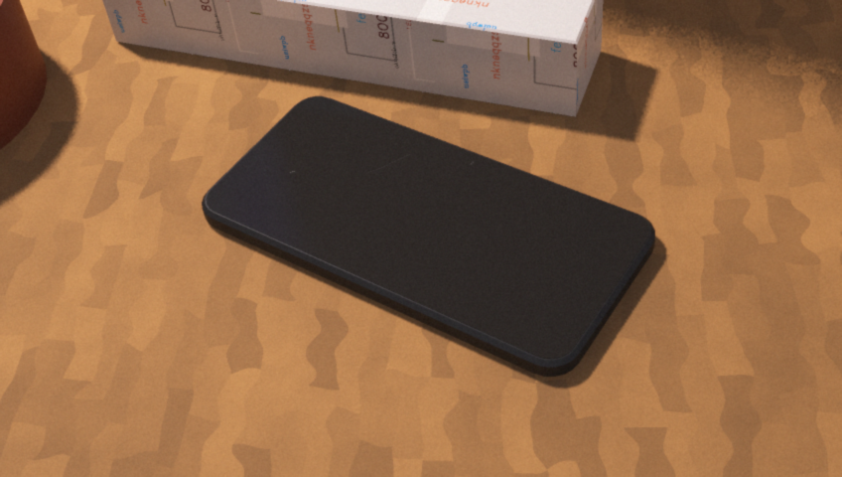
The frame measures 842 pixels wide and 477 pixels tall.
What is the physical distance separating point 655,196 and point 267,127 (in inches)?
5.94

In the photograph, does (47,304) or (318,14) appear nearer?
(47,304)

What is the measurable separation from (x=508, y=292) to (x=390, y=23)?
0.12 metres

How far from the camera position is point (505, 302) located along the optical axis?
1.249 ft

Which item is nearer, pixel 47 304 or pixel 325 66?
pixel 47 304

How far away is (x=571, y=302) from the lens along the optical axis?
37.9 centimetres

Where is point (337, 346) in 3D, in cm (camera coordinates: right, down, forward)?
(-2.7, 3.5, 38.5)

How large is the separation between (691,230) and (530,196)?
0.184 ft

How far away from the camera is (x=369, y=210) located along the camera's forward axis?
0.41 meters

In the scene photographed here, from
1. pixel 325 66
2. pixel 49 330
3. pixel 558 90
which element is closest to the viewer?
pixel 49 330

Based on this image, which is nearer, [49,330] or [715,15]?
[49,330]

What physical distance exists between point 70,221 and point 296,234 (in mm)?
89

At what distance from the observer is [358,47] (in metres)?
0.46

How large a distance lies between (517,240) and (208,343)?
0.11 metres

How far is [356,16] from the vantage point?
44.9 cm

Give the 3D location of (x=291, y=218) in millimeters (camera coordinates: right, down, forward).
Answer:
(-45, -7, 414)

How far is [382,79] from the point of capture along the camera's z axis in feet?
1.54

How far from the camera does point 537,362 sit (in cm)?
36.5

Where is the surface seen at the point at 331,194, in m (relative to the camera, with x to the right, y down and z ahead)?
(-0.032, -0.016, 0.421)

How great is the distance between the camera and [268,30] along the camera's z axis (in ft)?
1.54

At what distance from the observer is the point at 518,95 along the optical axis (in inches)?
17.75

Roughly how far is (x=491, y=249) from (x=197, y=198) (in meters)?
0.12

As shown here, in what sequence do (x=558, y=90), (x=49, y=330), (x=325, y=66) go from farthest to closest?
(x=325, y=66)
(x=558, y=90)
(x=49, y=330)
